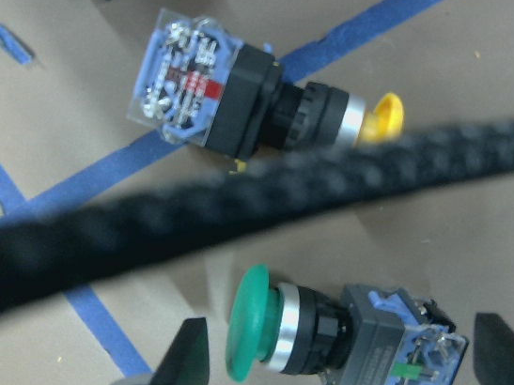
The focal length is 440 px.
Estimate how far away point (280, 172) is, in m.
0.15
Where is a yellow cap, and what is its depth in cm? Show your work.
Position in the image: (382, 125)
Endpoints: (365, 115), (403, 125)
Span in the image = √((403 − 365)² + (125 − 115)²) = 39 px
Real span ≈ 1.1 cm
Distance = focal length × real span / span in the image = 440 × 1.1 / 39 = 12.4 cm
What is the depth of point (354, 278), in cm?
16.9
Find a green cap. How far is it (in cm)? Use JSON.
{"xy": [256, 315], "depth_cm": 13.6}
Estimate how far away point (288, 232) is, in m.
0.16
